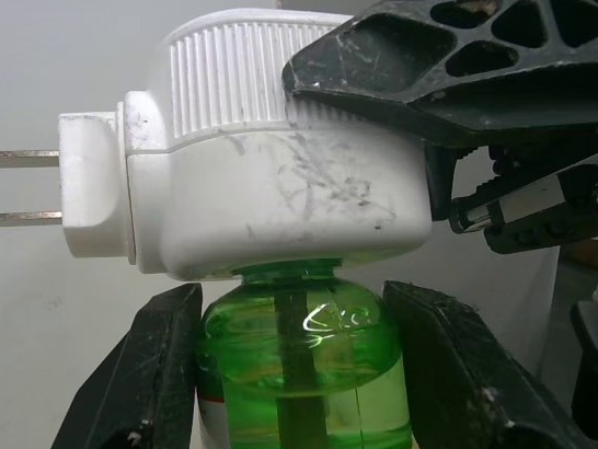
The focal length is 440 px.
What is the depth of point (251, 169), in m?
0.072
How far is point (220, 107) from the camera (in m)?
0.073
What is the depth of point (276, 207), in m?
0.077
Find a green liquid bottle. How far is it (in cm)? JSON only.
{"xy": [303, 396], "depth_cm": 7.7}
